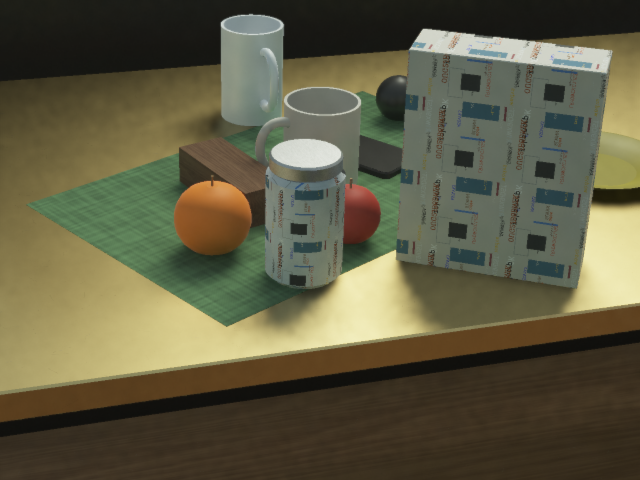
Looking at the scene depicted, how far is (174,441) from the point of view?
200.9 cm

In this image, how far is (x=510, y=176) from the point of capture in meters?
1.170

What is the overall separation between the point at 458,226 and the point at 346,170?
0.630 feet

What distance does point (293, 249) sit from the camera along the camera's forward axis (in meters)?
1.163

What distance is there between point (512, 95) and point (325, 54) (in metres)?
0.764

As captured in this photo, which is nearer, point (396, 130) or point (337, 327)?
point (337, 327)

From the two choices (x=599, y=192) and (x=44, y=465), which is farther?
(x=44, y=465)

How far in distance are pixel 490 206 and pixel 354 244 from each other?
0.150 m

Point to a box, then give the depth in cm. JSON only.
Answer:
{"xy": [500, 155], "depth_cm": 116.3}

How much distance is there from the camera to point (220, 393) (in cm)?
208.9

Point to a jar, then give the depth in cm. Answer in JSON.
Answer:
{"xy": [304, 213], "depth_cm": 114.5}

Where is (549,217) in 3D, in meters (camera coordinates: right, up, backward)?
(0.208, 0.020, -1.177)

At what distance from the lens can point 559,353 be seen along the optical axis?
88.91 inches

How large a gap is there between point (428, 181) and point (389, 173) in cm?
20.6

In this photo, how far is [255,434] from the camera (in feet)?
6.662

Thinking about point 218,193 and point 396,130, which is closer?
point 218,193

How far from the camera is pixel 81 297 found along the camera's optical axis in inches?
45.86

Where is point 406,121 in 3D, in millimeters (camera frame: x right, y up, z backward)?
(78, 107, -1174)

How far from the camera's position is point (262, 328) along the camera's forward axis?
112.7 cm
